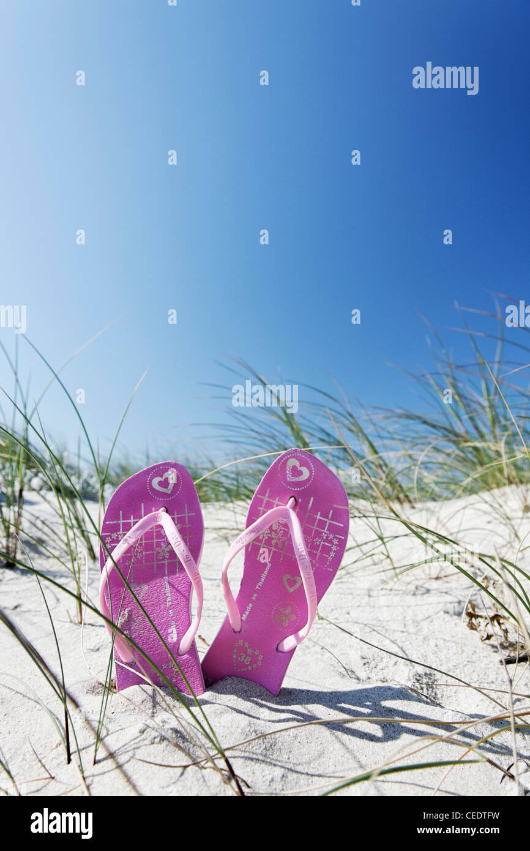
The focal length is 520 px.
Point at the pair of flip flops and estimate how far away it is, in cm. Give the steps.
Location: (172, 573)
Edge pixels: (110, 632), (346, 507)
Size in pixels = √((346 - 110)² + (632 - 507)²) = 267 px
Physical size ≈ 24.5 cm
Depth = focal length × physical size / size in pixels = 520 × 24.5 / 267 = 47.7 cm
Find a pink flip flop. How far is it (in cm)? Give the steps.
Location: (281, 570)
Edge pixels: (243, 678), (318, 460)
Size in pixels = √((318 - 243)² + (678 - 460)²) = 231 px
Physical size ≈ 21.2 cm
Depth = focal length × physical size / size in pixels = 520 × 21.2 / 231 = 47.7 cm
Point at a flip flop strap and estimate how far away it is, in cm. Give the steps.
Location: (183, 561)
Edge pixels: (132, 659), (154, 512)
Size in pixels = √((154 - 132)² + (659 - 512)²) = 149 px
Physical size ≈ 12.6 cm
Depth = focal length × physical size / size in pixels = 520 × 12.6 / 149 = 44.0 cm
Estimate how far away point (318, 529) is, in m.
0.481
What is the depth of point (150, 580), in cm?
48.4
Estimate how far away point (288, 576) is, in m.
0.483
